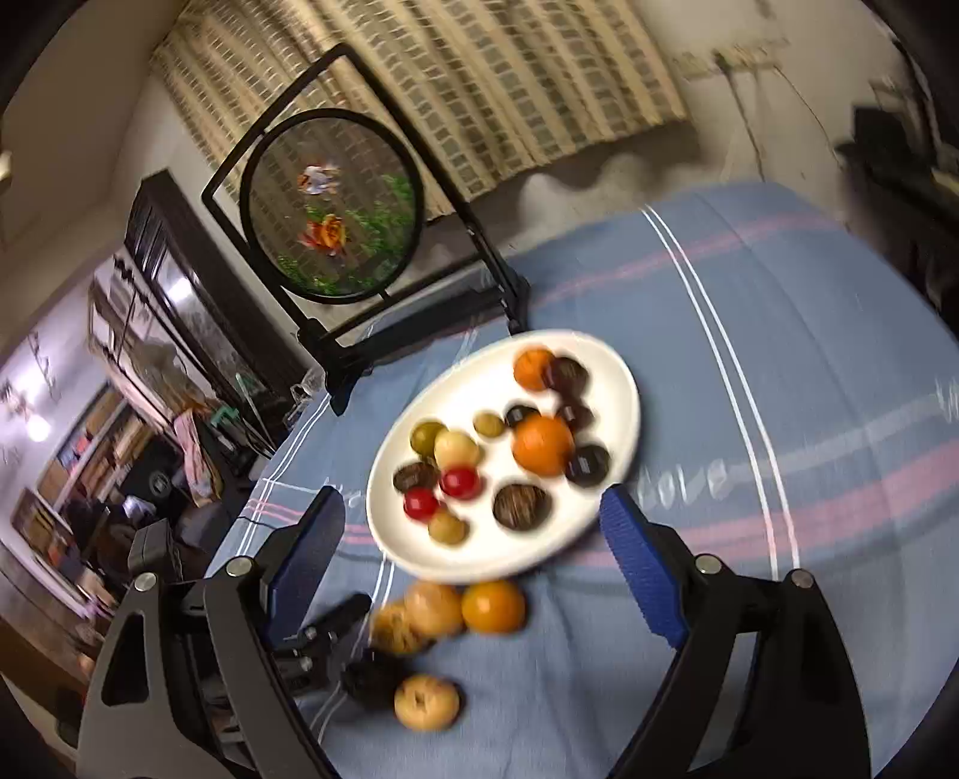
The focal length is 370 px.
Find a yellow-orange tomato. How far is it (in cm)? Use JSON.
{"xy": [494, 607], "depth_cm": 19.4}
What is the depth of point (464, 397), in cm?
40.0
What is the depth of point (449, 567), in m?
0.25
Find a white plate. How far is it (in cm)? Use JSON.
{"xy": [480, 382], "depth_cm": 39.8}
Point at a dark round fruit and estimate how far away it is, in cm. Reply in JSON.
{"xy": [587, 466], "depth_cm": 23.0}
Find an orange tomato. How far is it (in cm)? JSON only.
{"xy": [531, 364], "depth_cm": 33.5}
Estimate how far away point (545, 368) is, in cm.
31.5
